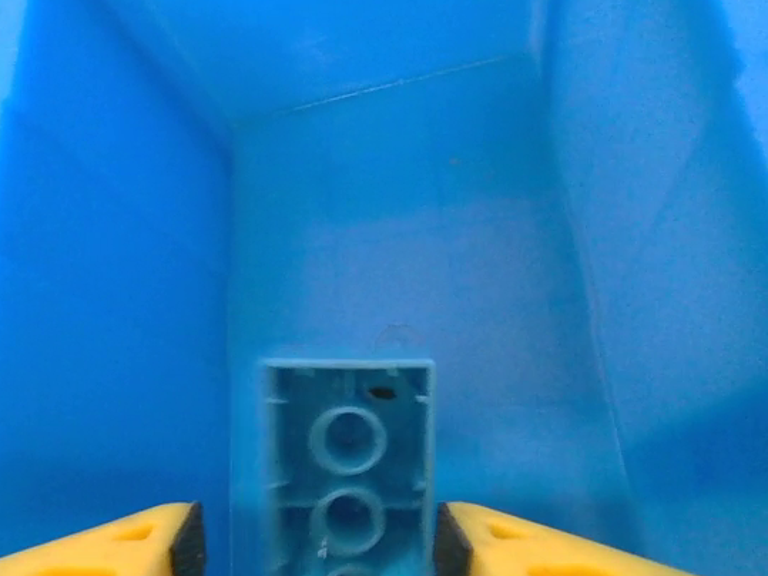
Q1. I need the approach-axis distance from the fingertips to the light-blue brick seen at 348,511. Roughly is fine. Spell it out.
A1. Twelve millimetres

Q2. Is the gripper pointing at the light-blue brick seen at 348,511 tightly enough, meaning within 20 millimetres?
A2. Yep

